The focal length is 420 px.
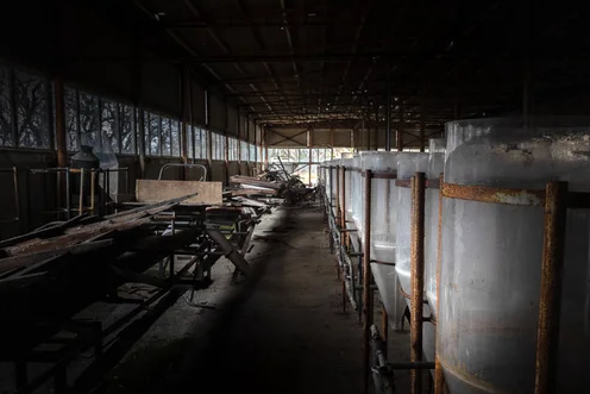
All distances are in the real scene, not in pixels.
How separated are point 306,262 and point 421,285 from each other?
687cm

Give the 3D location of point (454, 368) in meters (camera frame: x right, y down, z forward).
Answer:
(0.52, 0.55, 1.32)

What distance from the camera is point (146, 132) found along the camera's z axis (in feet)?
37.4

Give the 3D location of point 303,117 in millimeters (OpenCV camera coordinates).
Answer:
(563, -4948, 26281)

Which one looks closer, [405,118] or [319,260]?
[319,260]

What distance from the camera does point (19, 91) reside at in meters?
6.82

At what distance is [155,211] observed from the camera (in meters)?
4.94

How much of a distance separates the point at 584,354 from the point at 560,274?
30 centimetres

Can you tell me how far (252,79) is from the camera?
53.1 feet

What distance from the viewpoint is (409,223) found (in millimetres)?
2356

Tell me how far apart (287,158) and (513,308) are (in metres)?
31.0

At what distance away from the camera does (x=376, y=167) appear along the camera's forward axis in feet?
11.9

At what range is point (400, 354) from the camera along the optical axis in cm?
445

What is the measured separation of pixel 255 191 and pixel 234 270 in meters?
4.94

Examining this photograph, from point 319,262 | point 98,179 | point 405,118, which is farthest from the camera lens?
point 405,118

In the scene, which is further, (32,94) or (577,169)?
(32,94)

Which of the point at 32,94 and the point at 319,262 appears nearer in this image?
the point at 32,94

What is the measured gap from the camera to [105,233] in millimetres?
3104

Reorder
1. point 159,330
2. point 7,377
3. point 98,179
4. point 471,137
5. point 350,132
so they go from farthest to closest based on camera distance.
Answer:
point 350,132 > point 98,179 > point 159,330 > point 7,377 > point 471,137

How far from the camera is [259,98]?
2086 cm

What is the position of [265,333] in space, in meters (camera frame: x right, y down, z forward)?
(-0.34, 1.62, 4.95)

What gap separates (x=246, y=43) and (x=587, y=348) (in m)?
12.2

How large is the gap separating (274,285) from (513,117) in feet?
19.8
